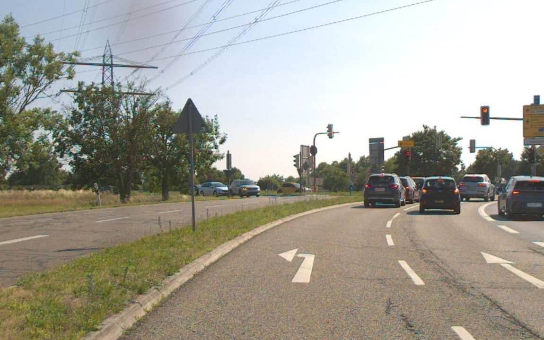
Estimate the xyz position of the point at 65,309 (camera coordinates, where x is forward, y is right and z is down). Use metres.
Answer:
(7.30, -1.97, 1.26)

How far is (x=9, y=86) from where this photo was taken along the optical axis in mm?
26848

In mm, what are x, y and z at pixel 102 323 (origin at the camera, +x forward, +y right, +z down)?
(7066, -1563, 1349)

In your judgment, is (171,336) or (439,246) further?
(439,246)

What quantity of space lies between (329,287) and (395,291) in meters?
0.90

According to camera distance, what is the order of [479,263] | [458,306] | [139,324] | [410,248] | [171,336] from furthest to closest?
[410,248] > [479,263] > [458,306] > [139,324] > [171,336]

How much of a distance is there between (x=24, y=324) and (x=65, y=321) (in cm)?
35

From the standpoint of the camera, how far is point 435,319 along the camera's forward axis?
803 cm

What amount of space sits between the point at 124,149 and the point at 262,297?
110 feet

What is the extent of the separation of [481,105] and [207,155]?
2128 centimetres

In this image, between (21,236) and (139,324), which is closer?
(139,324)

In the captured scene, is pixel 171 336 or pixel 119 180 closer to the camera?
pixel 171 336

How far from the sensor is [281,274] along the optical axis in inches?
447

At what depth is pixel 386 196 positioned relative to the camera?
36902 millimetres

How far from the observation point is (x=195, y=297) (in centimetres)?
927

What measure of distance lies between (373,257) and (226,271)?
11.0ft

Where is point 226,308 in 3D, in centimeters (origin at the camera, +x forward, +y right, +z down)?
(859, -51, 149)

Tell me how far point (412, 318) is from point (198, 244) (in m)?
7.08

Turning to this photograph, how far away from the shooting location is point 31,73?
29.7m

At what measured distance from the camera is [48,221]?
23.2 meters

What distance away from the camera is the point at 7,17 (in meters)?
29.4

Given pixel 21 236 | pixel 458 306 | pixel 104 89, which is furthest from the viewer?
pixel 104 89

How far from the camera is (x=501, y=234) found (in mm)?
19638
